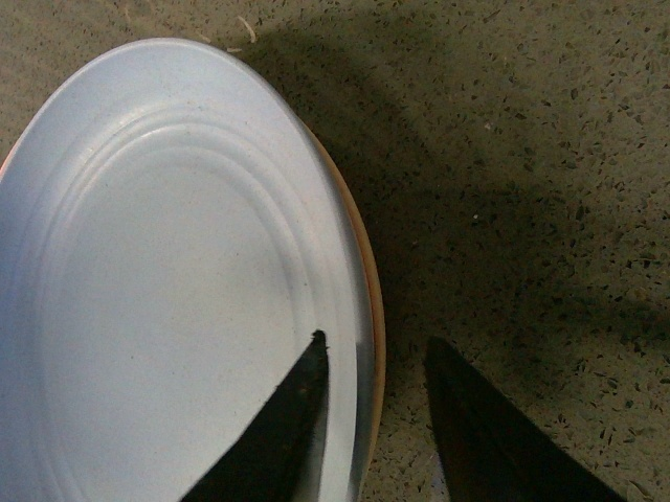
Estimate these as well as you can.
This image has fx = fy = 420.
**Question:** Tell me how far into the scene the light blue plate at (158, 294) sits, measured from the camera. In m, please. No need to be exact.
**Answer:** 0.17

**Question:** If I'm looking through this camera, how far away is pixel (341, 87)? In m, please. No need to be exact.
**Answer:** 0.16

**Question:** i need the depth for pixel (306, 41)
In m, please. No need to be exact.
**Answer:** 0.17

**Question:** Which is closer to the camera if you compare pixel (40, 368) and pixel (336, 46)?
**Answer:** pixel (336, 46)

**Question:** distance camera pixel (593, 404)
In m, please. No need to be exact.
**Answer:** 0.12

**Question:** What depth would a depth sensor at the camera report for pixel (103, 343)? In m, please. No need to be exact.
**Answer:** 0.19

